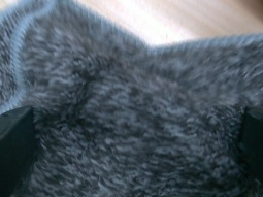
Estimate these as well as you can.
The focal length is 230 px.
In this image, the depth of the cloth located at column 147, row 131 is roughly nine centimetres.
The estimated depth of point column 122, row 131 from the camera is nine centimetres.
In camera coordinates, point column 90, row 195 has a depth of nine centimetres.
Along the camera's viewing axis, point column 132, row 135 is nine centimetres out.
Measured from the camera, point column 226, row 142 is nine centimetres away.
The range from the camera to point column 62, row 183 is nine centimetres.
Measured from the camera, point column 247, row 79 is ten centimetres away.
